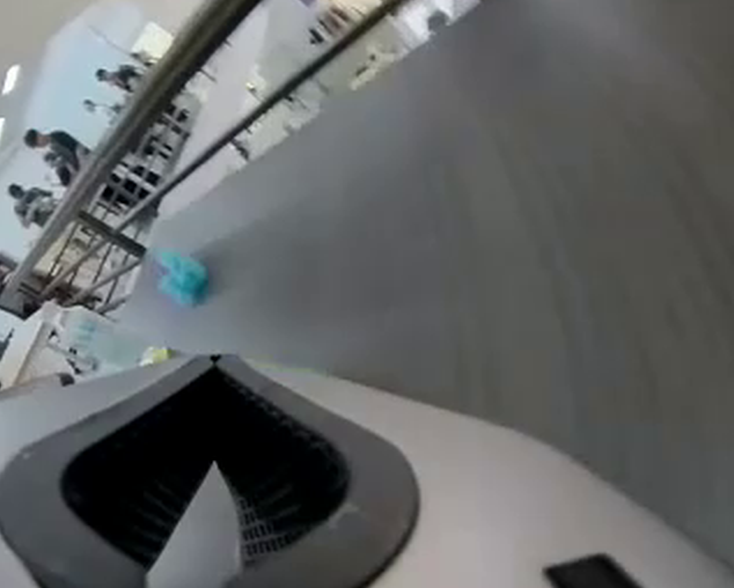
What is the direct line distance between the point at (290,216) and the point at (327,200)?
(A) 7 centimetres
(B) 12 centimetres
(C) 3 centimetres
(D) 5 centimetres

A

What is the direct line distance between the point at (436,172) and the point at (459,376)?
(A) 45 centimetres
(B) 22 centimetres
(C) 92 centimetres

B

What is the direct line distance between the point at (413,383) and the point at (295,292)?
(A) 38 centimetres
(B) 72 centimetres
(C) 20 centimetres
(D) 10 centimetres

C

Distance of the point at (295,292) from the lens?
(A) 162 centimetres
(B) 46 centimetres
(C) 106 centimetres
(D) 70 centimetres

B

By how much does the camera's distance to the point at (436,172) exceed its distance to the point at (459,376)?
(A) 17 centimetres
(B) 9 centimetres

B

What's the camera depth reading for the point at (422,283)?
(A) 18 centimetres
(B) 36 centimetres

B

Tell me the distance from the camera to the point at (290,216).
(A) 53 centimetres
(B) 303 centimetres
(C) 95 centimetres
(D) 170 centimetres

A

